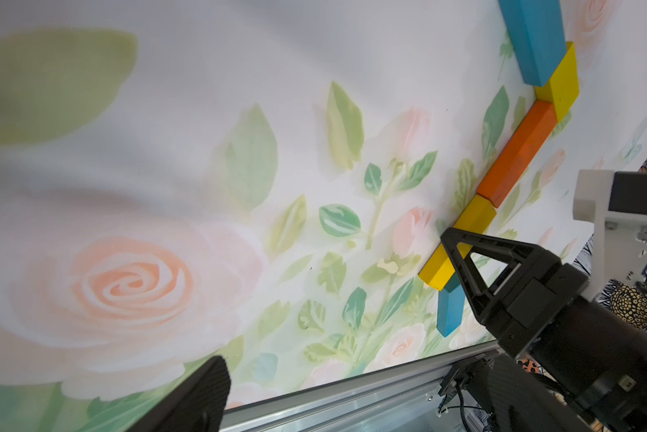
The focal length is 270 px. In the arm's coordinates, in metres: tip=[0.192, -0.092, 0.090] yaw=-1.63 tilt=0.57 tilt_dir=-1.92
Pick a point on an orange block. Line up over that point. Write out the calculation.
Orange block: at (519, 154)
Where the gripper would land: (286, 235)
Gap right in the picture ≈ 0.198 m
Gap up in the picture ≈ 0.003 m
Picture right, in the arm's axes = (cos(yaw), sin(yaw)) = (cos(-1.63), sin(-1.63)) = (-0.059, -0.998)
Picture up, in the arm's axes = (-sin(yaw), cos(yaw)) = (0.998, -0.059)
Move = gap right * picture right + gap up * picture up = 0.198 * (-0.059, -0.998) + 0.003 * (0.998, -0.059) = (-0.009, -0.198) m
Target = tip + move = (0.192, -0.092) + (-0.009, -0.198) = (0.183, -0.290) m
Distance to move = sqrt((-0.009)^2 + (-0.198)^2) = 0.198 m
Lined up to begin with (within 0.02 m)? 0.198 >= 0.02, so no
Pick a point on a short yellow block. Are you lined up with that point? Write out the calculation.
Short yellow block: at (559, 81)
Where the gripper would land: (286, 235)
Gap right in the picture ≈ 0.228 m
Gap up in the picture ≈ 0.052 m
Picture right, in the arm's axes = (cos(yaw), sin(yaw)) = (cos(-1.63), sin(-1.63)) = (-0.059, -0.998)
Picture up, in the arm's axes = (-sin(yaw), cos(yaw)) = (0.998, -0.059)
Move = gap right * picture right + gap up * picture up = 0.228 * (-0.059, -0.998) + 0.052 * (0.998, -0.059) = (0.038, -0.231) m
Target = tip + move = (0.192, -0.092) + (0.038, -0.231) = (0.230, -0.323) m
Distance to move = sqrt(0.038^2 + (-0.231)^2) = 0.234 m
Lined up (within 0.02 m)? 0.234 >= 0.02, so no
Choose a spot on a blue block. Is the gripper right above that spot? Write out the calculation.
Blue block: at (531, 26)
Where the gripper would land: (286, 235)
Gap right in the picture ≈ 0.170 m
Gap up in the picture ≈ 0.087 m
Picture right, in the arm's axes = (cos(yaw), sin(yaw)) = (cos(-1.63), sin(-1.63)) = (-0.059, -0.998)
Picture up, in the arm's axes = (-sin(yaw), cos(yaw)) = (0.998, -0.059)
Move = gap right * picture right + gap up * picture up = 0.170 * (-0.059, -0.998) + 0.087 * (0.998, -0.059) = (0.077, -0.175) m
Target = tip + move = (0.192, -0.092) + (0.077, -0.175) = (0.269, -0.267) m
Distance to move = sqrt(0.077^2 + (-0.175)^2) = 0.191 m
Lined up (within 0.02 m)? 0.191 >= 0.02, so no
